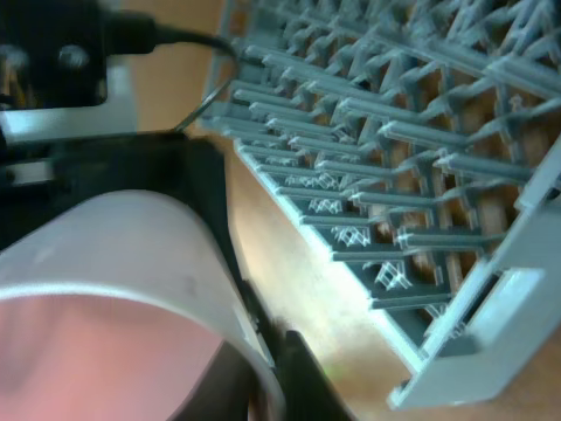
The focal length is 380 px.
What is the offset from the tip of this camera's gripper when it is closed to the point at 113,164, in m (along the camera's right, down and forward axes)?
(-0.064, -0.054, 0.058)

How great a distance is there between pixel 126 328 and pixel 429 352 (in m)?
0.168

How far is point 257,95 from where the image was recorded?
49.5cm

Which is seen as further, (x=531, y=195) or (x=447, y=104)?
(x=447, y=104)

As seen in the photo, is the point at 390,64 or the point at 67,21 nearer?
the point at 67,21

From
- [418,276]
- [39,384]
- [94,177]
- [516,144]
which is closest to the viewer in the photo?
[39,384]

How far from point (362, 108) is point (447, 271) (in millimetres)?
149

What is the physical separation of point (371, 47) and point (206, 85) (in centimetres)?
25.5

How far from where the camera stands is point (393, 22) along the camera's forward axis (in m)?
0.362

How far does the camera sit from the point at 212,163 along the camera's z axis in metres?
0.163

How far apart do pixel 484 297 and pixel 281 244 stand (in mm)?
345

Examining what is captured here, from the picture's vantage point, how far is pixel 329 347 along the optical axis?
1.456ft

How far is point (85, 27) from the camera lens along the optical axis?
134 millimetres

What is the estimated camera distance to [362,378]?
395 mm

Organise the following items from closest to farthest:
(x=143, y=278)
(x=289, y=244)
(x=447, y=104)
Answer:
(x=143, y=278), (x=447, y=104), (x=289, y=244)

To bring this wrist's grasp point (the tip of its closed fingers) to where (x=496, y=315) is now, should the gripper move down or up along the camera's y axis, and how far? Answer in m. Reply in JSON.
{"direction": "down", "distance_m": 0.025}

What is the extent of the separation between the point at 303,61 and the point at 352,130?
0.140 meters

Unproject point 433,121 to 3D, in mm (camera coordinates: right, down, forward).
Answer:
(132, -78, 333)

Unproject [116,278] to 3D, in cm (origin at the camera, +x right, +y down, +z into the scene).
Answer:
(-3.0, 1.2, 6.8)

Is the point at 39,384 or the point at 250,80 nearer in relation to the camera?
the point at 39,384

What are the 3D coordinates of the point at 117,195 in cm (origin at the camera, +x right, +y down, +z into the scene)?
(-6.4, -0.6, 14.7)

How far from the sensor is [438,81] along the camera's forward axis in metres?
0.328

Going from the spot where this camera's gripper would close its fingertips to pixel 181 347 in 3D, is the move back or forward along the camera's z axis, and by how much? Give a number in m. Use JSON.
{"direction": "forward", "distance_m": 0.019}

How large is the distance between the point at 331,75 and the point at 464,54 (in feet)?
0.560

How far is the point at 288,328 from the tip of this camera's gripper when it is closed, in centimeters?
44.4

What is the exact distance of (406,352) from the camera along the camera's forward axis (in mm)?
311

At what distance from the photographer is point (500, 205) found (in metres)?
0.280
